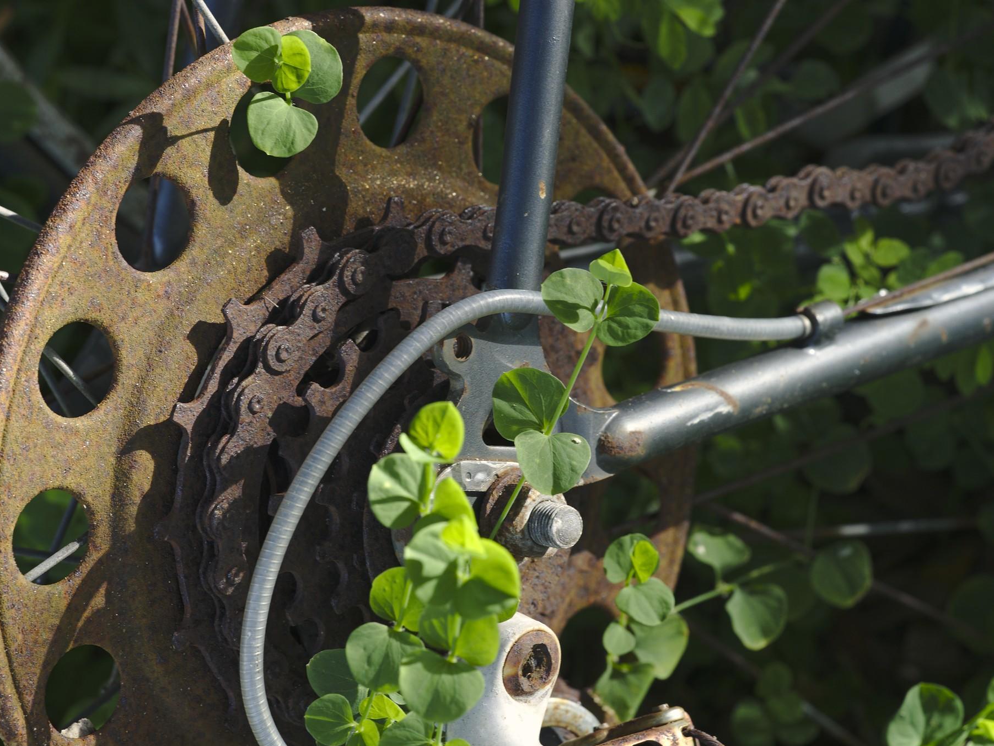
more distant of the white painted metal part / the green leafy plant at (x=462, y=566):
The white painted metal part.
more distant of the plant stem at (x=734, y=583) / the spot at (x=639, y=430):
The plant stem at (x=734, y=583).
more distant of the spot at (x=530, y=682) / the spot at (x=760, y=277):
The spot at (x=760, y=277).
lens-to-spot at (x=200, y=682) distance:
383 millimetres.
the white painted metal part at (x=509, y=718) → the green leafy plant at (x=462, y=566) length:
69 millimetres.
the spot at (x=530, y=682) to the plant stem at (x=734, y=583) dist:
145 millimetres.
